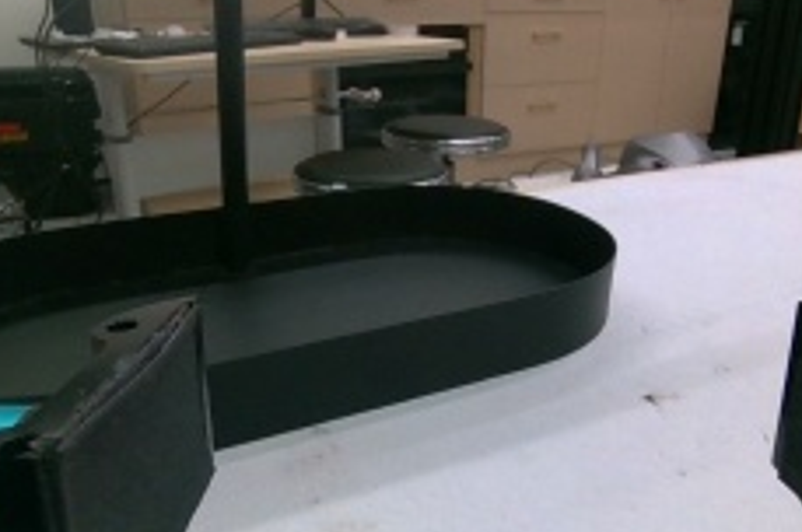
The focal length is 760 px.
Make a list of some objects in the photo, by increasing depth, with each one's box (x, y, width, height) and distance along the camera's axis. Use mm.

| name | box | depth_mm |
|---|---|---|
| white desk | [84, 35, 382, 182] | 1777 |
| wooden drawer cabinet | [483, 14, 119, 77] | 2489 |
| wooden drawer cabinet | [483, 84, 112, 70] | 2624 |

